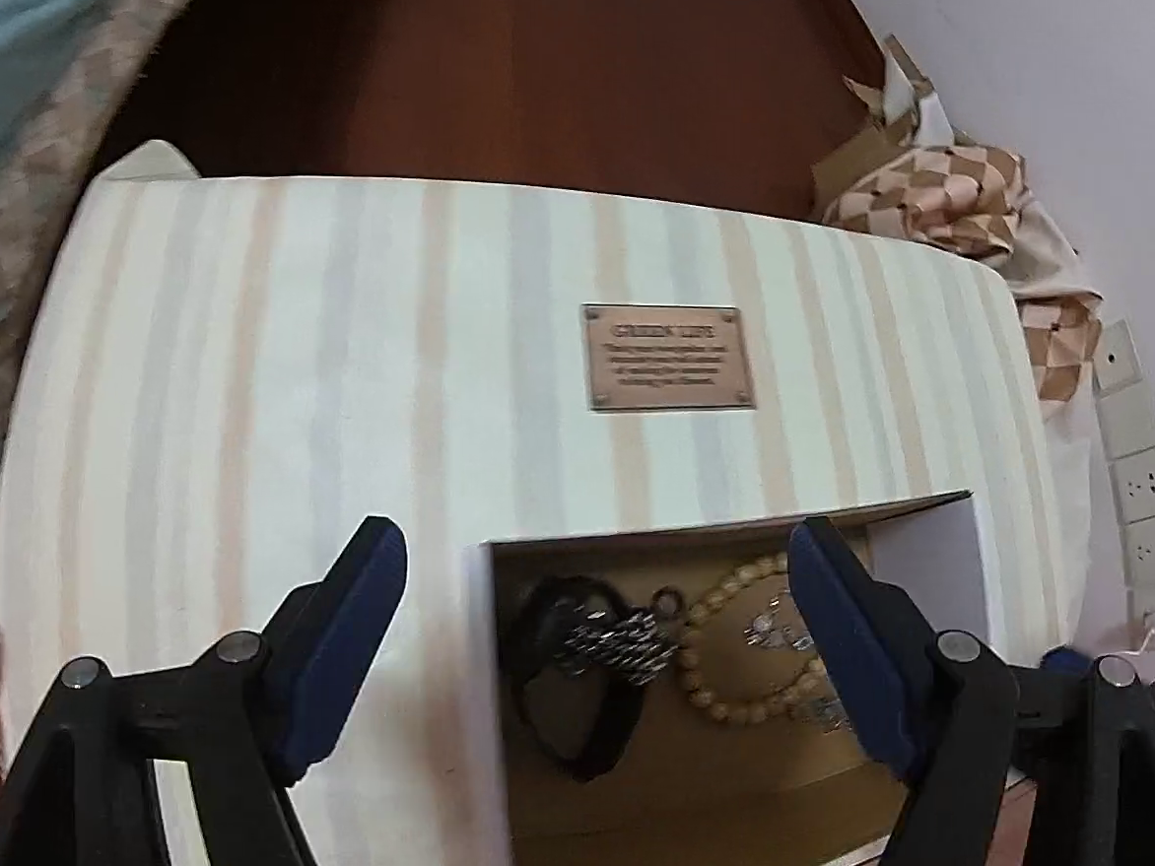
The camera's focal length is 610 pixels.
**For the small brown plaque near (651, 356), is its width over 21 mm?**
yes

